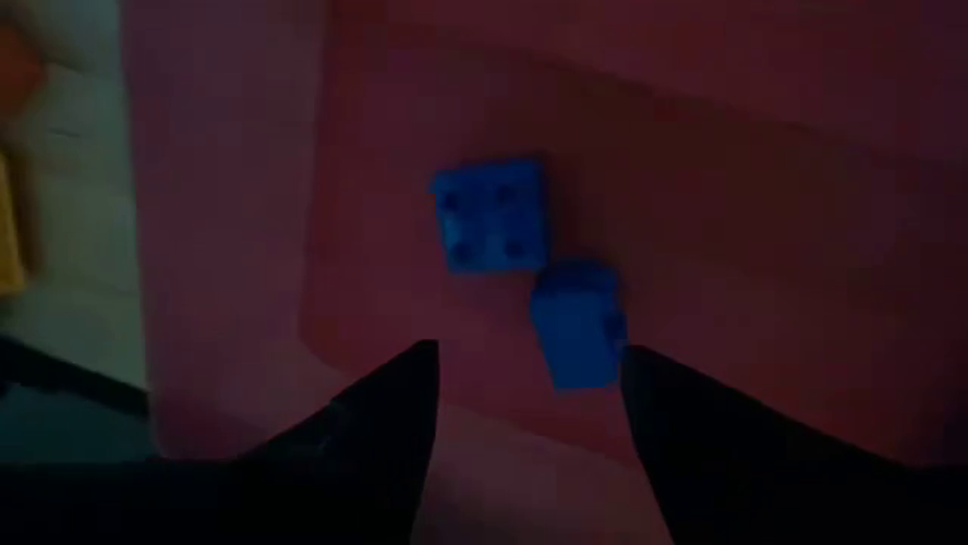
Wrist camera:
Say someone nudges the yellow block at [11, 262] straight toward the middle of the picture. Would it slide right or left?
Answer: right
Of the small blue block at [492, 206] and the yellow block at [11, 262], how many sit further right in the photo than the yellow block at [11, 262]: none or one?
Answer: one
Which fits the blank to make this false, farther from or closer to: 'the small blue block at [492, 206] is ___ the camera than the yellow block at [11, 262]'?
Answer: farther from
